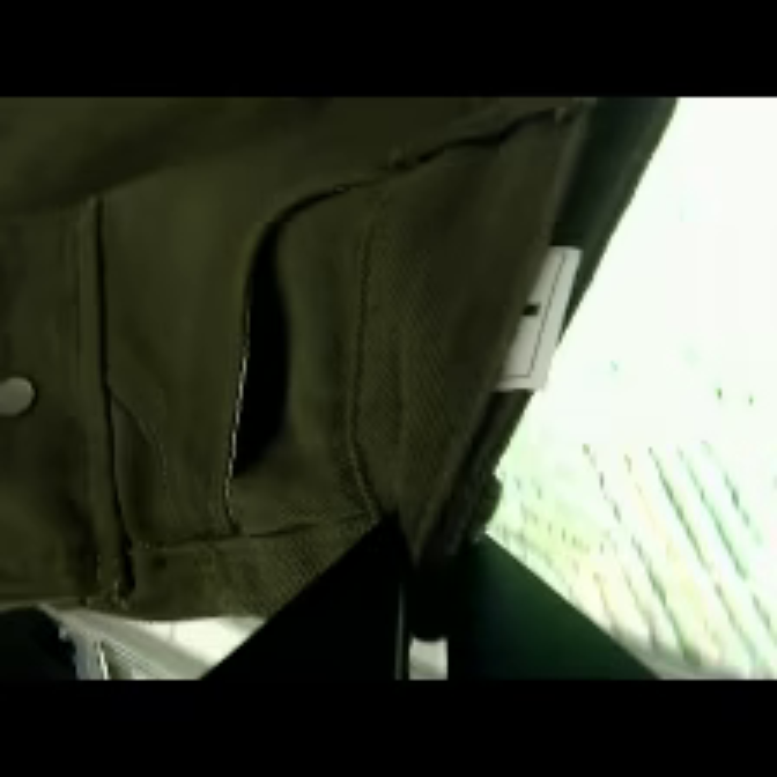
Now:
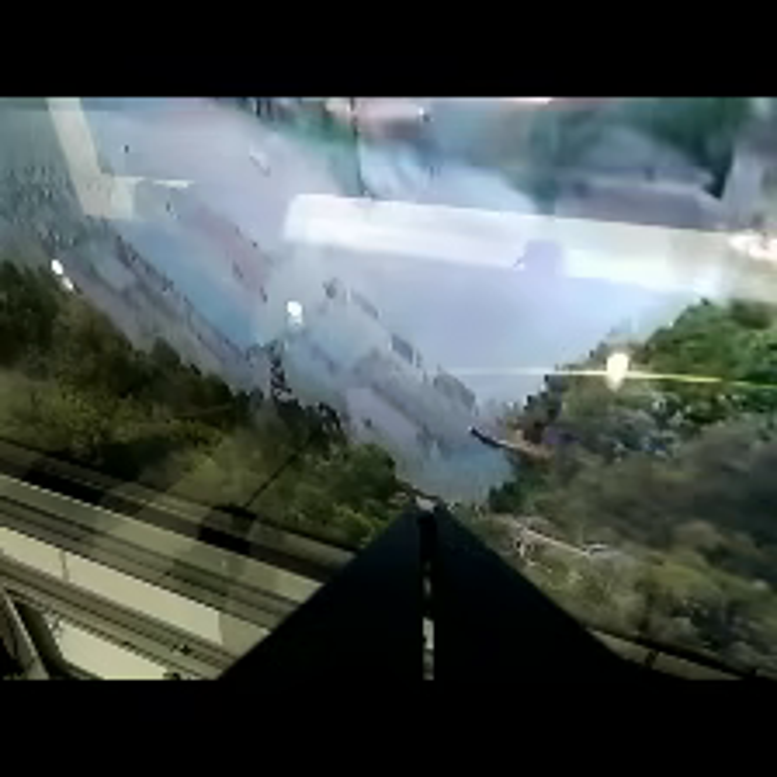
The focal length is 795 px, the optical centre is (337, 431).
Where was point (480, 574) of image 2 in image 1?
on the gripper
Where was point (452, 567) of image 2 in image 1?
on the gripper
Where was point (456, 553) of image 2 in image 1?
on the gripper
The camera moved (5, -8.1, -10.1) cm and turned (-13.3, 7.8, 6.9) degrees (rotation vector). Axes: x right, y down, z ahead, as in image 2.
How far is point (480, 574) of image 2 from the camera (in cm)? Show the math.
In image 1: it moves with the camera, so can't triangulate
Depth by eye ≈ 12.9 cm
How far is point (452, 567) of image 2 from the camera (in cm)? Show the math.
In image 1: it moves with the camera, so can't triangulate
Depth by eye ≈ 13.3 cm
